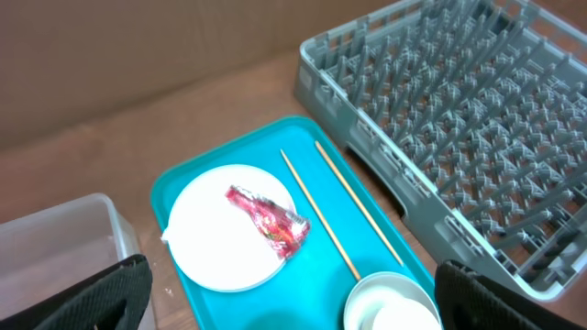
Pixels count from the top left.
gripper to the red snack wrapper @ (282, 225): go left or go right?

left

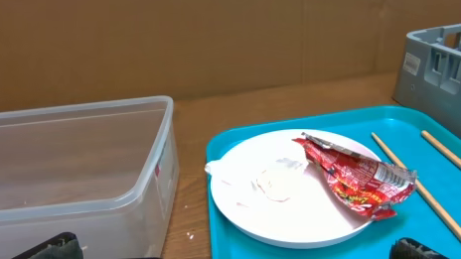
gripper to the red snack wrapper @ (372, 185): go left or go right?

right

